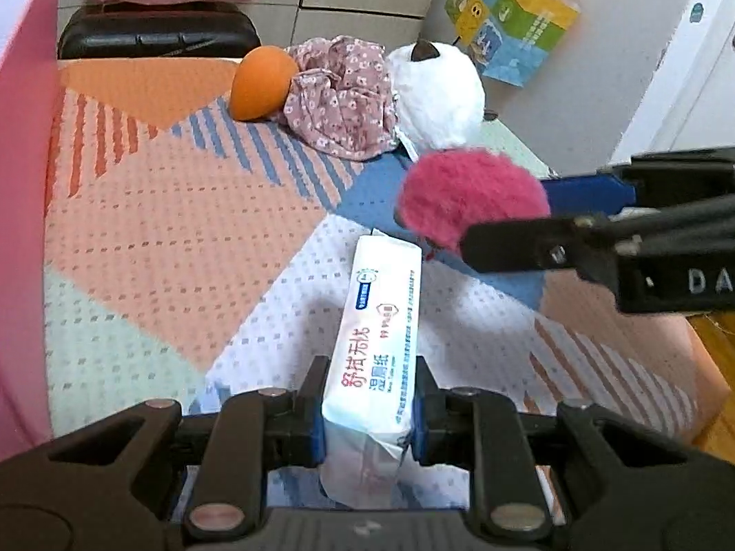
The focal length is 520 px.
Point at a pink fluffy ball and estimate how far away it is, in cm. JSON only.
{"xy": [452, 191], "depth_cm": 18.5}
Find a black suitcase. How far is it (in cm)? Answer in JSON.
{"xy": [115, 29], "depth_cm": 69.8}
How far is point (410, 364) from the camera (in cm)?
12.8
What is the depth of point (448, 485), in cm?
16.8
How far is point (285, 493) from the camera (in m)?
0.151
